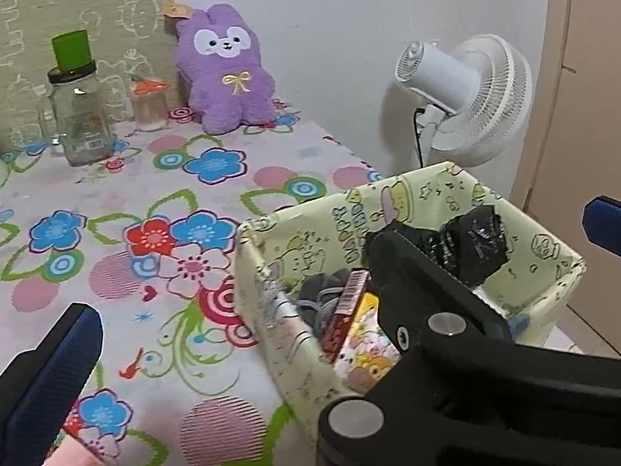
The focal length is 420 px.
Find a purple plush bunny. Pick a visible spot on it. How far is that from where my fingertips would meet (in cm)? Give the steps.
Where the fingertips would meet: at (263, 299), depth ≈ 13.1 cm
Purple plush bunny: at (232, 89), depth ≈ 60.3 cm
Forward = object depth − fingertip depth = 60.3 − 13.1 = 47.2 cm
Right of the fingertips ≈ -4.7 cm
Down from the fingertips ≈ -18.5 cm
Total distance = √(forward² + right² + down²) = √(47.2² + (-4.7)² + (-18.5)²) = 50.9 cm
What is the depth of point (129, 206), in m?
0.470
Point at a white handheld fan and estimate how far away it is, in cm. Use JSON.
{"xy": [480, 89], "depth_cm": 71.6}
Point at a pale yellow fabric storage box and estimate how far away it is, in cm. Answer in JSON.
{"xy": [318, 236], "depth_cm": 29.4}
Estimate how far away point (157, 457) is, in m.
0.225
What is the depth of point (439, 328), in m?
0.064
